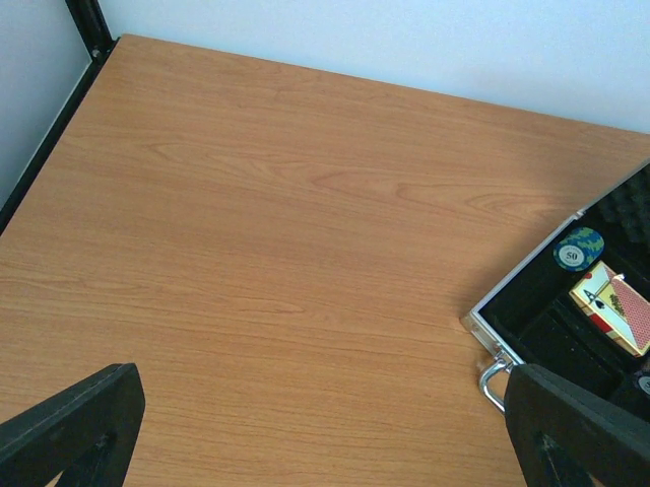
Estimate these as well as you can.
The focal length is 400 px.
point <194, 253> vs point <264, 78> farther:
point <264, 78>
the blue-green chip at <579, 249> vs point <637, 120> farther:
point <637, 120>
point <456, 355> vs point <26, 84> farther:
point <26, 84>
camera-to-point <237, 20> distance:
21.6 inches
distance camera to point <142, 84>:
20.9 inches
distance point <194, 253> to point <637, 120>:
27.1 inches
